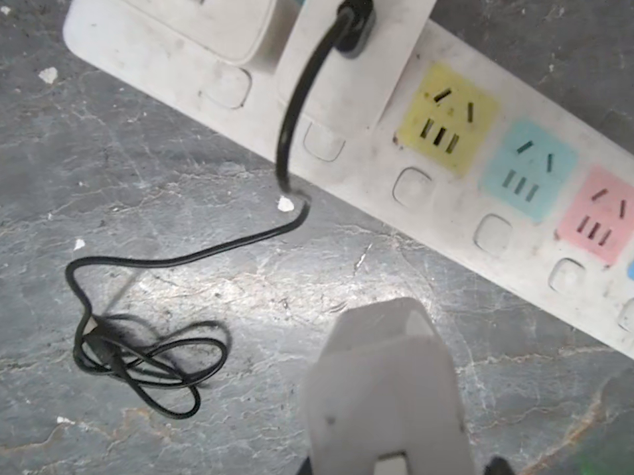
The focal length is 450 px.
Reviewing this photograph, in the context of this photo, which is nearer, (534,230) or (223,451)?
(534,230)

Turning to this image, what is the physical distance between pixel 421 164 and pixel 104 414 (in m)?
0.206

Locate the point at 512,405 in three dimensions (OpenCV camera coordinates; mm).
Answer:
(114, 92, 244)

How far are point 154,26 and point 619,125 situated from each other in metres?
0.213

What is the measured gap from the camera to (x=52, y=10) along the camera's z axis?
216 mm

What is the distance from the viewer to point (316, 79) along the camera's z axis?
4.88 inches

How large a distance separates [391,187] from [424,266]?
0.185ft

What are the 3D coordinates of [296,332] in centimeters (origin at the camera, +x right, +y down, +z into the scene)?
(-0.8, 4.6, 24.4)

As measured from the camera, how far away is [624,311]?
0.191 meters

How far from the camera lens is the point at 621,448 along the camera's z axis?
24.5 centimetres

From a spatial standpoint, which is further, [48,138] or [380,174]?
[48,138]

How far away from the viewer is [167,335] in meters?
0.251

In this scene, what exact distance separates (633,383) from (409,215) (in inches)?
6.92

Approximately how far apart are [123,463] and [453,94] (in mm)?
249

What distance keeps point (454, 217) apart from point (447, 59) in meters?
0.063

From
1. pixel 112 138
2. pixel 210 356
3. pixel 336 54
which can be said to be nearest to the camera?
pixel 336 54

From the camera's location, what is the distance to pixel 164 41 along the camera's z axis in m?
0.185

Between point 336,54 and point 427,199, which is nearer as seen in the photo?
point 336,54

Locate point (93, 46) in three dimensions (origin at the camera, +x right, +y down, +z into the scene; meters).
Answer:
(-0.081, -0.068, 0.190)

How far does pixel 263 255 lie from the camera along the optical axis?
23.5 centimetres

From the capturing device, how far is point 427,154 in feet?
0.606

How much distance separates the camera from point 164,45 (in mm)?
185

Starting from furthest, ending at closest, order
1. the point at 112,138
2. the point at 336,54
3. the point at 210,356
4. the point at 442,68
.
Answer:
the point at 210,356 > the point at 112,138 > the point at 442,68 > the point at 336,54
